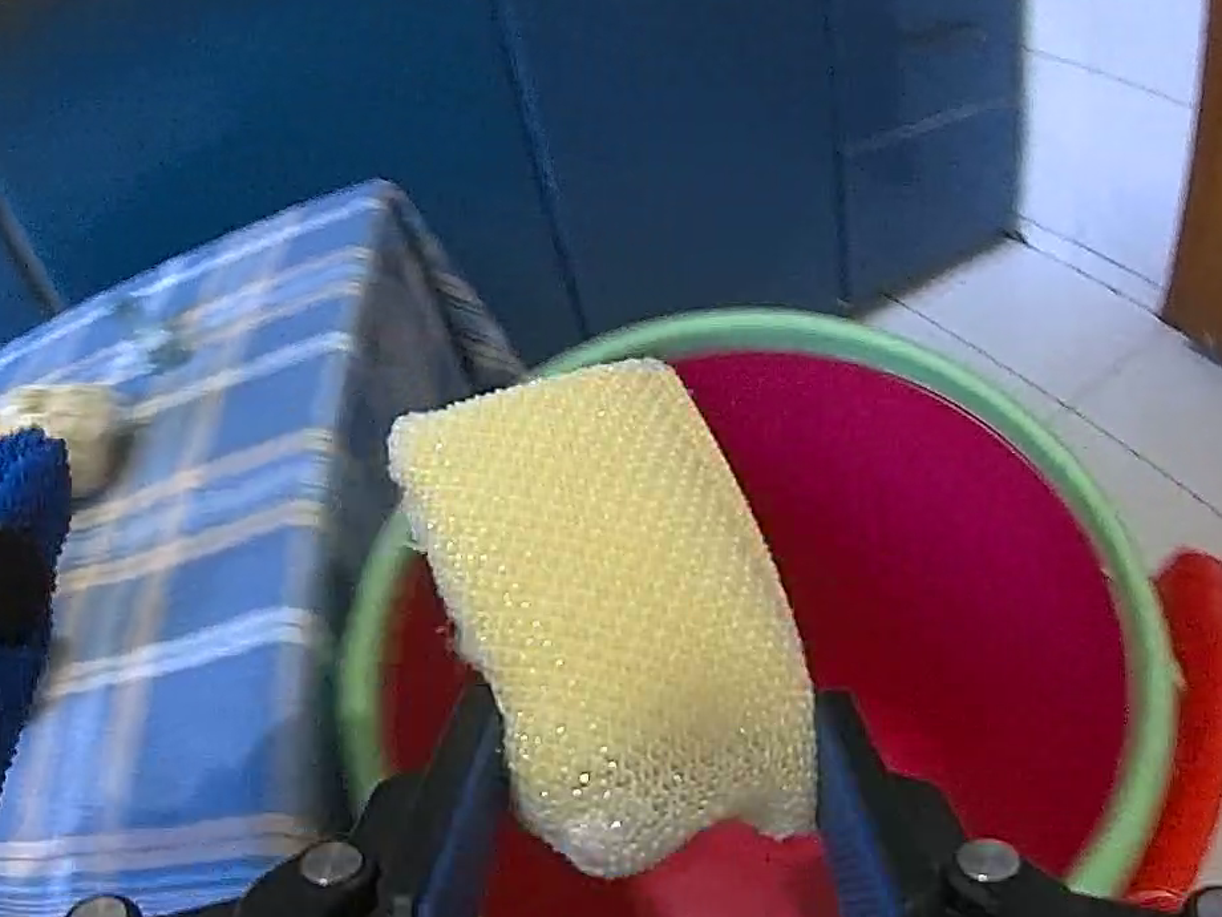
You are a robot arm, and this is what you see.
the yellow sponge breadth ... 0.047 m.
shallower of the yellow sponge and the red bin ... The yellow sponge.
